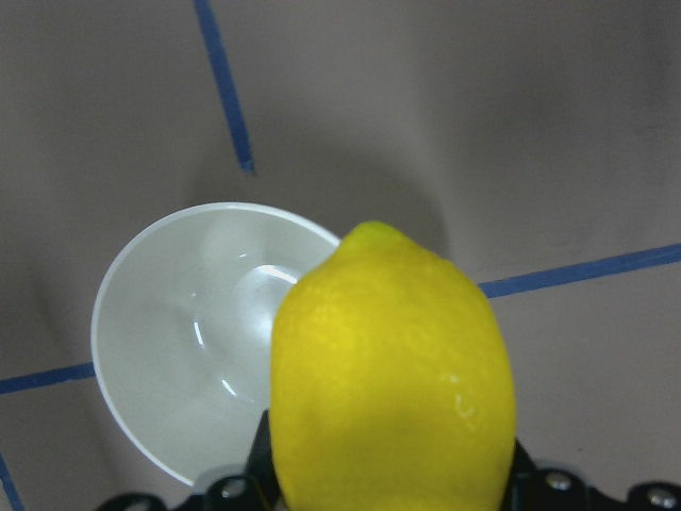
Question: How far into the scene is the surface at (527, 401), counting from the camera?
Answer: About 11.5 inches from the camera.

Question: How far into the scene is the lemon at pixel (393, 374), counting from the camera?
Answer: About 4.6 inches from the camera.

Question: How far into the scene is the surface at (333, 240), counting from the camera?
Answer: About 8.2 inches from the camera.

Question: How far into the scene is the surface at (125, 448), counting from the camera?
Answer: About 13.1 inches from the camera.

